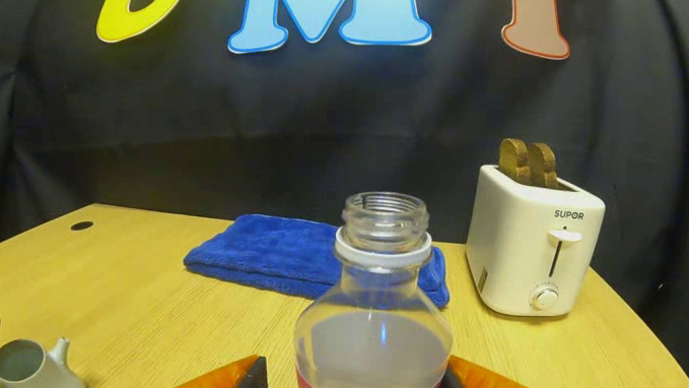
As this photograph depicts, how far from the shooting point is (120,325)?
258mm

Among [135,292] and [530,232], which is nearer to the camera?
[530,232]

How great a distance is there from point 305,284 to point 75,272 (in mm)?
356

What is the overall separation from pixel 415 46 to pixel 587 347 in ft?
1.633

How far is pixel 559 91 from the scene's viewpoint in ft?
1.377

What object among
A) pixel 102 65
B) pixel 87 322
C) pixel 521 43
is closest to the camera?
pixel 87 322

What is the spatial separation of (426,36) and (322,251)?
15.29 inches

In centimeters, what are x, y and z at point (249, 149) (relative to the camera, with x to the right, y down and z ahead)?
(-15.8, -8.6, 52.6)

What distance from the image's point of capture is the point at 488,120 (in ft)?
1.485

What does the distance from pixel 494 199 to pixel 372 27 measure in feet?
1.112

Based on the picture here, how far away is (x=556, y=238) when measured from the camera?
25.9 cm

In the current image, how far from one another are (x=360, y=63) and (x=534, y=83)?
27.4cm

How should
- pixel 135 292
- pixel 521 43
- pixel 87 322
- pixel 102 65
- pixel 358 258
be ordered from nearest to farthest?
1. pixel 358 258
2. pixel 87 322
3. pixel 135 292
4. pixel 521 43
5. pixel 102 65

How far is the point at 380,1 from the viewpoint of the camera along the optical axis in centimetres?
43.4

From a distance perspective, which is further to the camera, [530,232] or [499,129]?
[499,129]

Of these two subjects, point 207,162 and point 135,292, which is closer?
point 135,292

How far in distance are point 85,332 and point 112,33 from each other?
2.309 feet

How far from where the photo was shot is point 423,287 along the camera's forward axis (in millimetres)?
336

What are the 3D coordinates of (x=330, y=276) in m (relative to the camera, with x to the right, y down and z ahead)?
(-0.016, 0.104, 0.353)

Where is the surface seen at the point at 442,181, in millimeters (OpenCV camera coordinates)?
(150, -24, 484)

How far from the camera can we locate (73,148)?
22.64 inches

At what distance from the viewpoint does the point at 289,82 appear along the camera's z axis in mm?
486

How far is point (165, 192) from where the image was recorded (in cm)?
58.3
